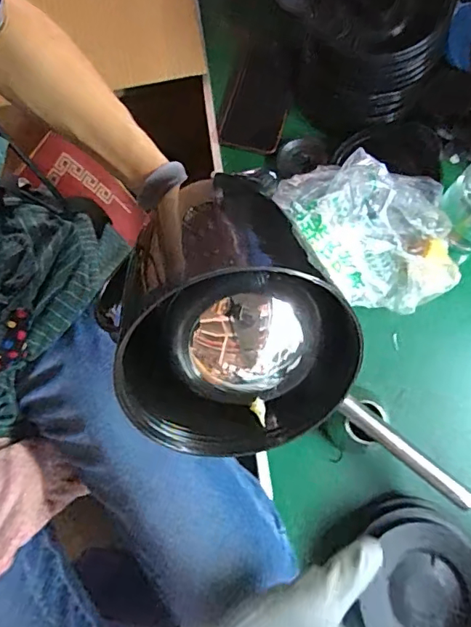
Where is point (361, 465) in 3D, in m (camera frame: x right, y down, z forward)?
(0.124, 0.134, 0.523)

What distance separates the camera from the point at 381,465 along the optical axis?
52.0 cm

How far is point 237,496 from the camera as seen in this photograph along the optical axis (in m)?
0.435

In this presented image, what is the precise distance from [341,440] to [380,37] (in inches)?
15.52

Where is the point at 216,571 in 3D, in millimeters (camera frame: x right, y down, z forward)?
(-13, 177, 410)

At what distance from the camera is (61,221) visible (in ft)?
1.633

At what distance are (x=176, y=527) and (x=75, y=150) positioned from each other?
45.9 centimetres

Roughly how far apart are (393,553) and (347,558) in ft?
0.375

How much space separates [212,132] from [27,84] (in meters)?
0.264

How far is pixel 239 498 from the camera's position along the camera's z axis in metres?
0.435

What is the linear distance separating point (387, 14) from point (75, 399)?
46.6 cm

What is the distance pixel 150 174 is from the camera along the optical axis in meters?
0.405

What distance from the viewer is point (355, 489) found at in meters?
0.522

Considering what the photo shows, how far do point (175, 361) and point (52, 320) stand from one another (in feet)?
0.758

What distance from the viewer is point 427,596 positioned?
468mm

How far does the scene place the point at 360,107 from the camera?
19.81 inches

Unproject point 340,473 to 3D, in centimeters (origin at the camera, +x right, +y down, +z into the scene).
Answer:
(10.3, 14.2, 52.5)

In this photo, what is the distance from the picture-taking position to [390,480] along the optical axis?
51.6 cm
